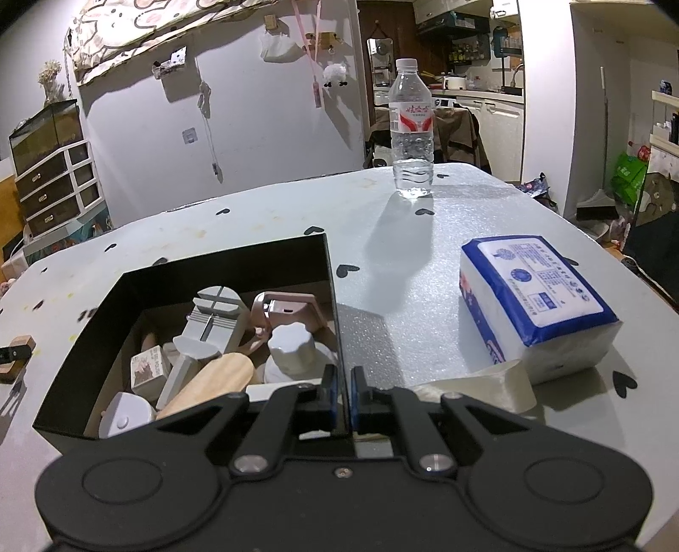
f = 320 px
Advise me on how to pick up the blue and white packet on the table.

Grip it gently by its opposite sides so the soft packet isn't crushed.

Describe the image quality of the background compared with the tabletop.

Fairly clear throughout, with some graininess

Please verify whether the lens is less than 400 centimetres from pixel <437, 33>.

Yes

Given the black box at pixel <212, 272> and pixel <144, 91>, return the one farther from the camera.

Pixel <144, 91>

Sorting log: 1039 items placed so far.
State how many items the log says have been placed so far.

The log says 1039 items have been placed so far.

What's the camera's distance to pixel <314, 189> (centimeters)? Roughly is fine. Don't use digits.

Fifty-five centimetres

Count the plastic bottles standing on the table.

One

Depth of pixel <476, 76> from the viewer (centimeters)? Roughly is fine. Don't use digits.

Two hundred twenty-eight centimetres

